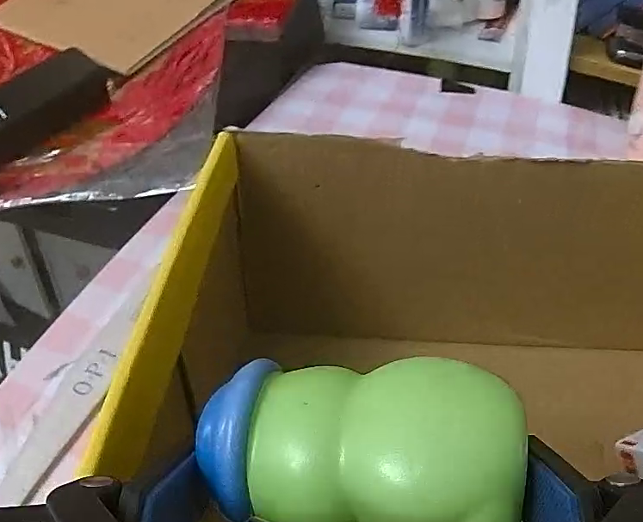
### Can you tell how far the open cardboard box @ <480, 252> is from the camera in inches?
11.2 inches

### How much distance separates the camera from the blue cap @ <231, 445> in inches?
4.8 inches

### How far does the camera sit from point <314, 93> in inches?
21.9 inches

### What depth does the camera see point <330, 123> at in inches?
20.2 inches

